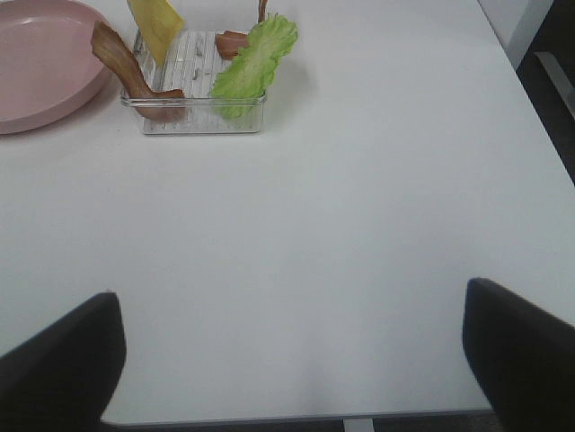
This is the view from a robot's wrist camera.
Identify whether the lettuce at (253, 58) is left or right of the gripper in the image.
Left, as far as I can tell.
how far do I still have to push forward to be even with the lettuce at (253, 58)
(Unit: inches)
14 in.
